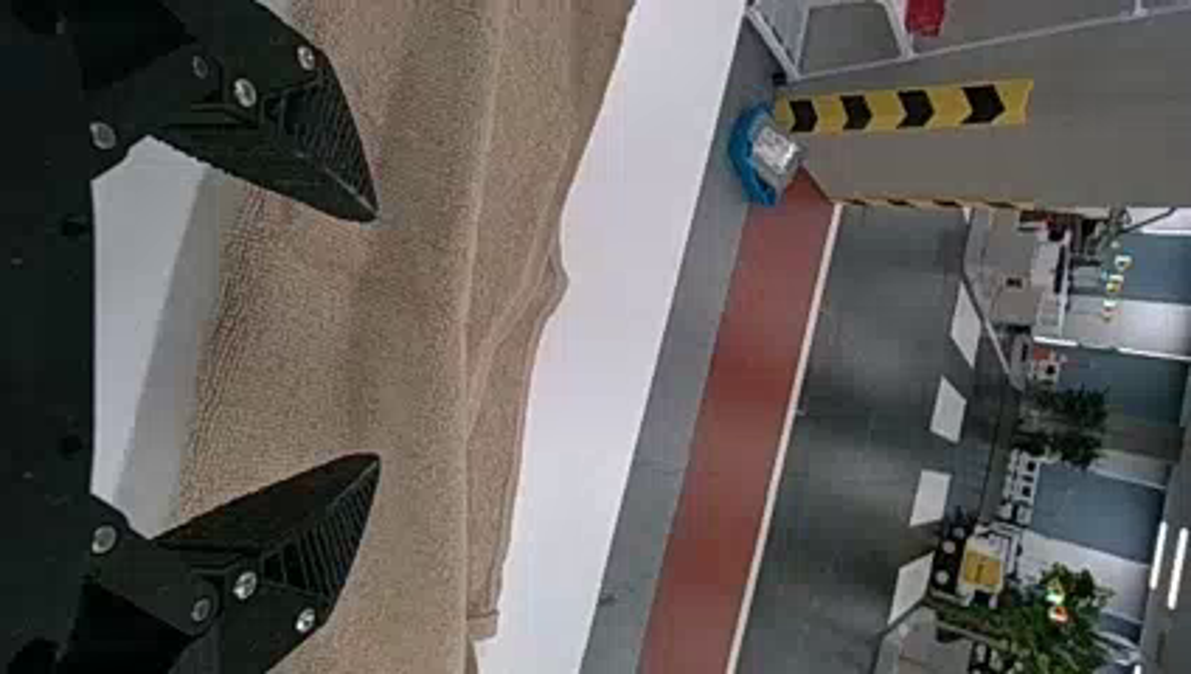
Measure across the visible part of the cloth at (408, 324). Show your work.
Real size ≈ 14.9 cm
Edges: (220, 284), (533, 351)
Apparent size = √((533 - 220)² + (351 - 284)²) = 320 px
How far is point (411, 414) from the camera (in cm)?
25.5
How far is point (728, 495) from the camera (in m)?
2.498
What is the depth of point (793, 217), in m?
2.572
